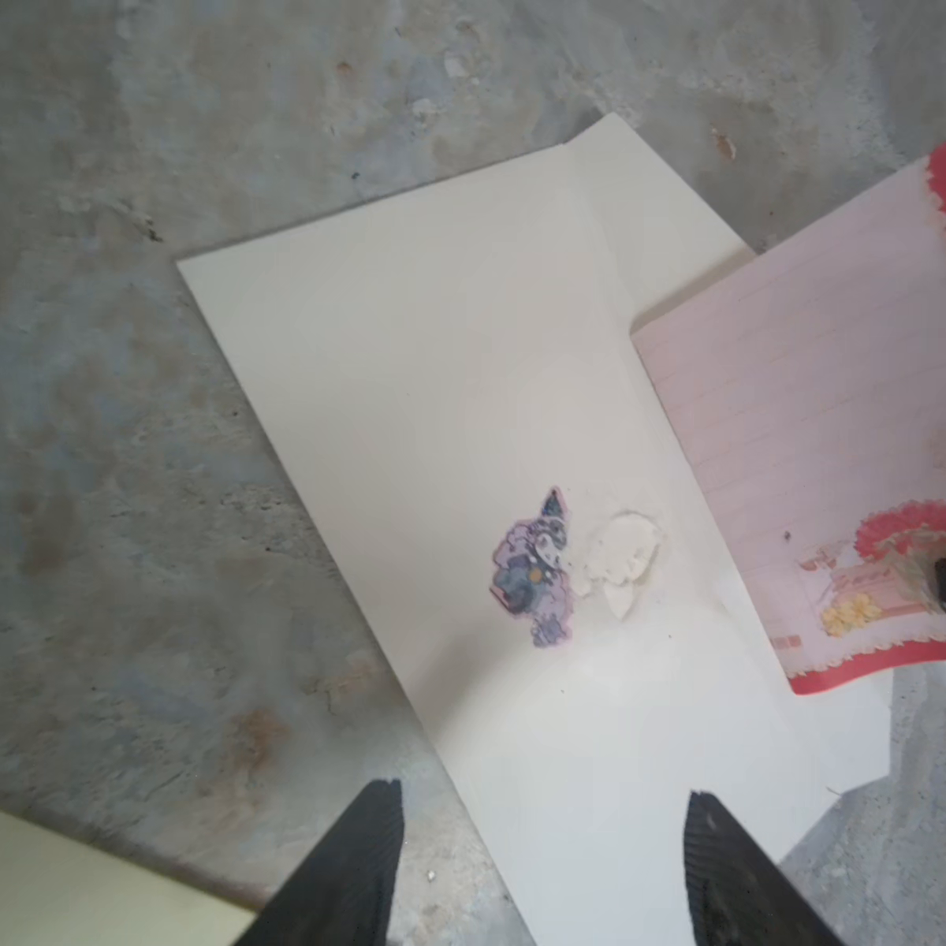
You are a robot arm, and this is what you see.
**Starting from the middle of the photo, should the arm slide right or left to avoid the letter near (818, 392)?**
Left.

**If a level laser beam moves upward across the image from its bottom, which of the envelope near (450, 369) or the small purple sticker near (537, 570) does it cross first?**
The small purple sticker.

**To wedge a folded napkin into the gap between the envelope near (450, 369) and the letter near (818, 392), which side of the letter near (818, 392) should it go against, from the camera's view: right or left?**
Left.

